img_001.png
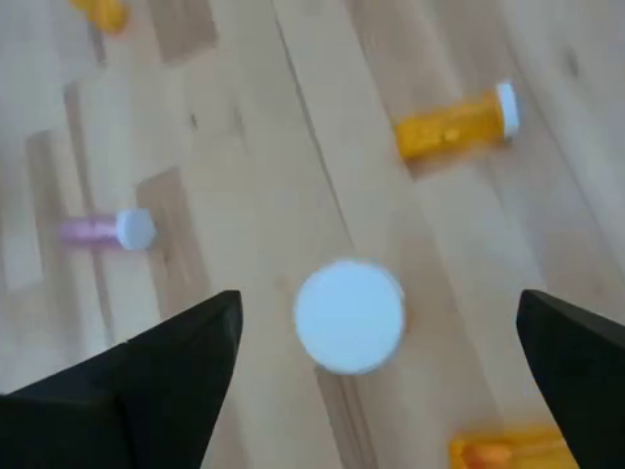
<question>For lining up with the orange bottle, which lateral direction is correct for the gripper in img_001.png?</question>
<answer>right</answer>
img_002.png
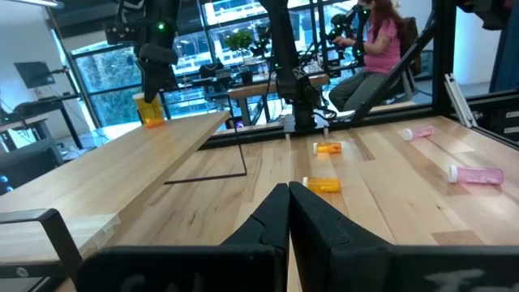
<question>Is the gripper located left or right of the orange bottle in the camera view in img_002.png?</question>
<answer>right</answer>
